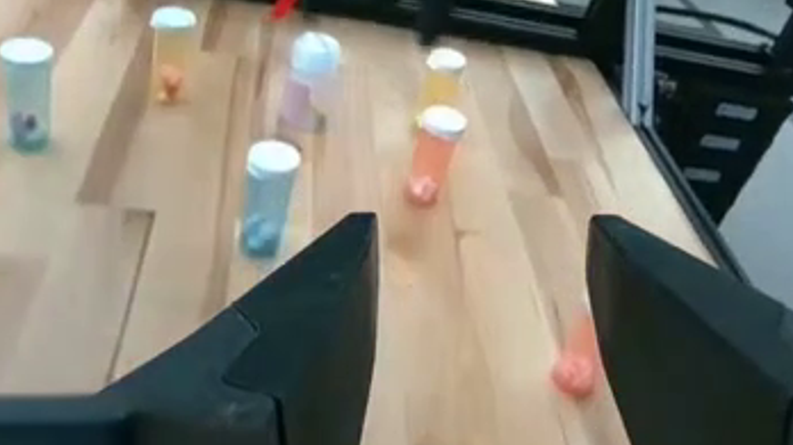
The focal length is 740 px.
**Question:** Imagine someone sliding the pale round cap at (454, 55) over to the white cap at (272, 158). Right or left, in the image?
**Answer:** Left.

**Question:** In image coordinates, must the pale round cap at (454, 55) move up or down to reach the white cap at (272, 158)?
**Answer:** Down.

